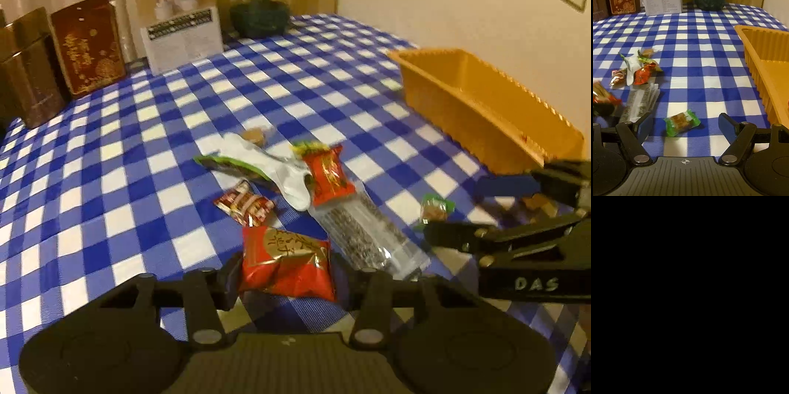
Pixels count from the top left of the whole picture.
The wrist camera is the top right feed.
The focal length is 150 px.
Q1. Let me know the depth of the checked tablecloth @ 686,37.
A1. 36.3 cm

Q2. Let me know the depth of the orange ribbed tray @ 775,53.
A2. 27.7 cm

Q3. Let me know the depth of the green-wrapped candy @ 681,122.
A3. 17.7 cm

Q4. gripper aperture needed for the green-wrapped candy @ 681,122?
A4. 2.4 cm

